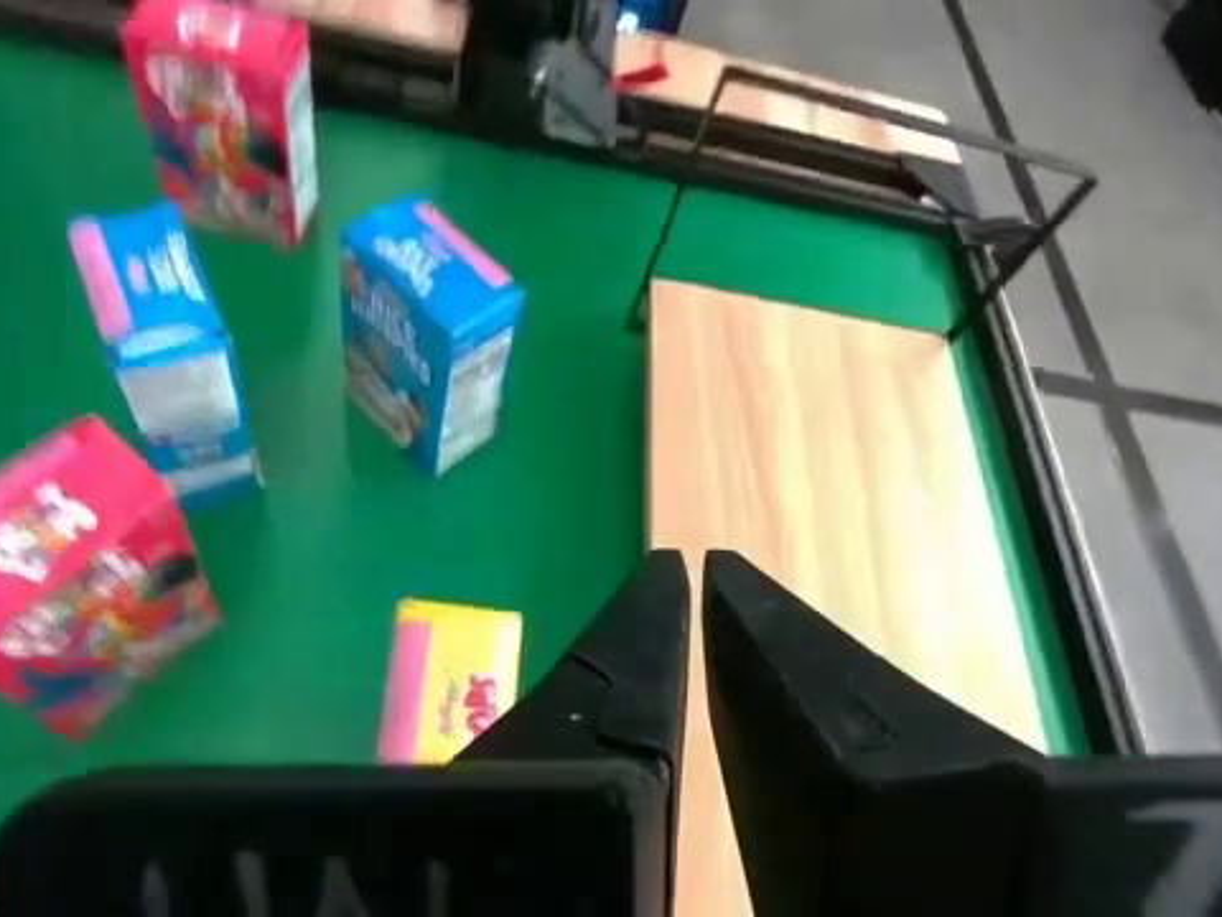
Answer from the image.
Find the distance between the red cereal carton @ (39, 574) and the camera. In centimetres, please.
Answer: 24
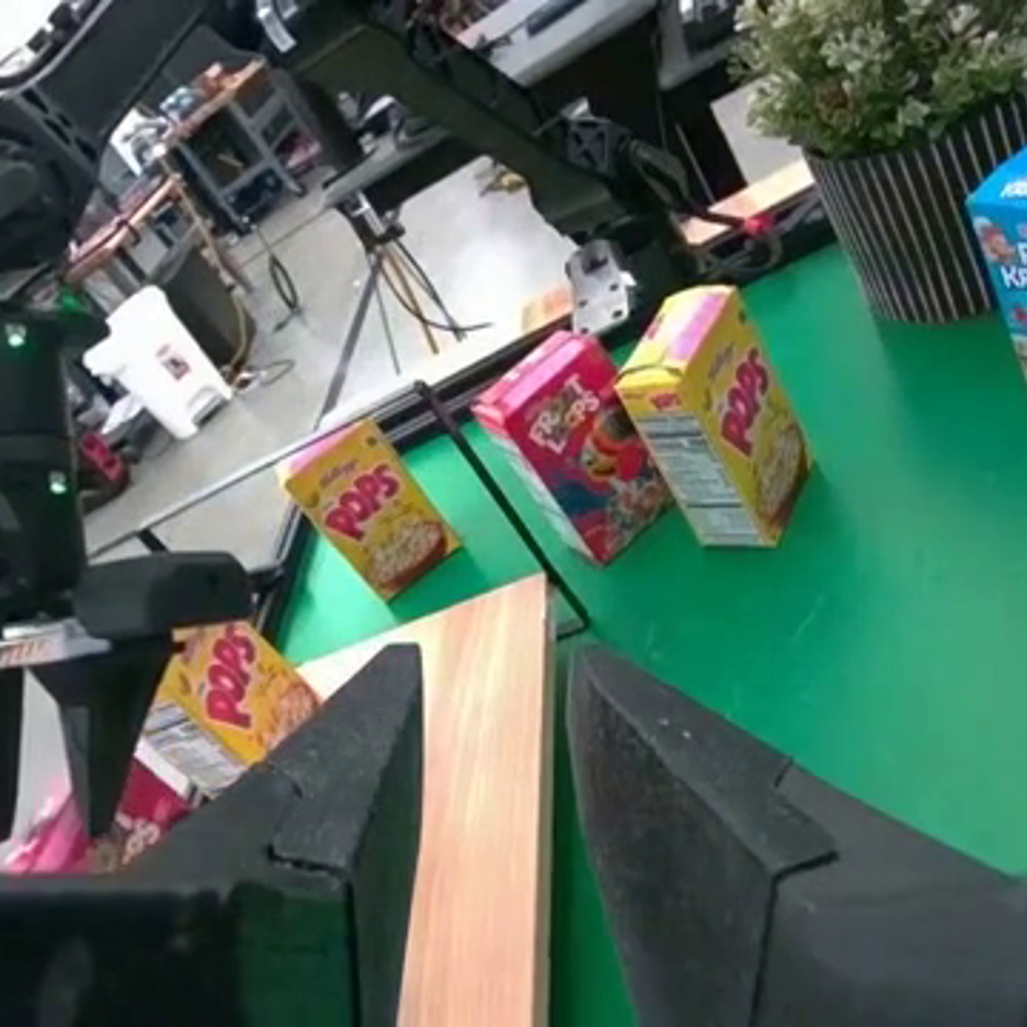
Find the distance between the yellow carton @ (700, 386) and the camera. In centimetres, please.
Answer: 45
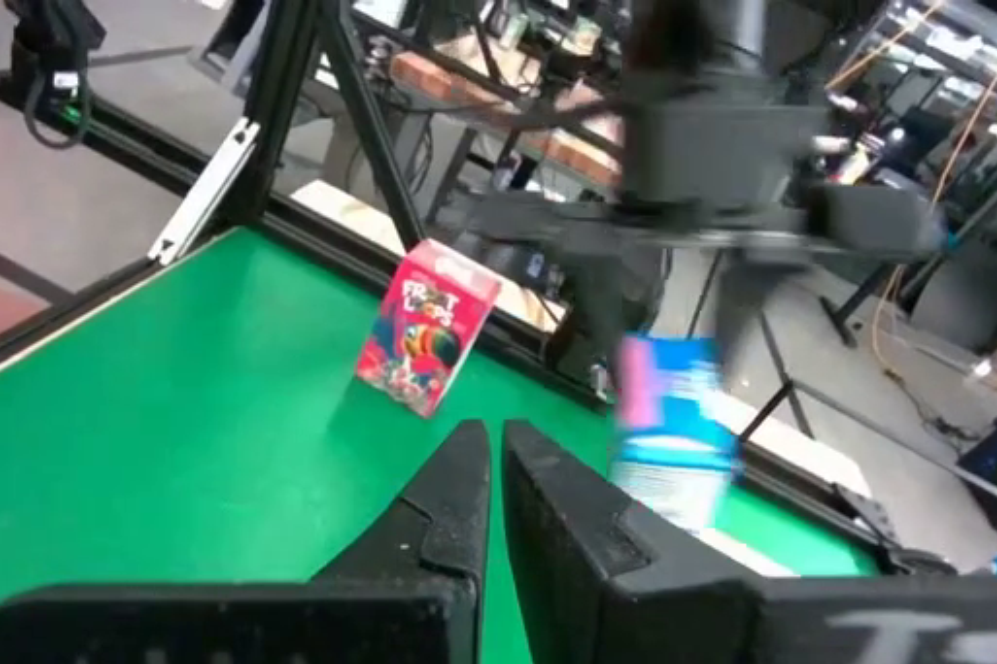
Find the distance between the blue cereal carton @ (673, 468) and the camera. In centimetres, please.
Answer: 26
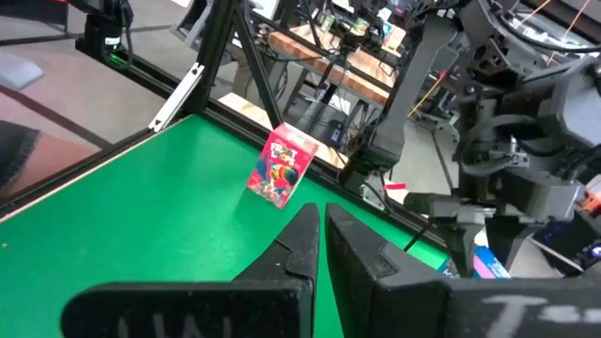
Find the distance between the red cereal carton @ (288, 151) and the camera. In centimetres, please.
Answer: 47
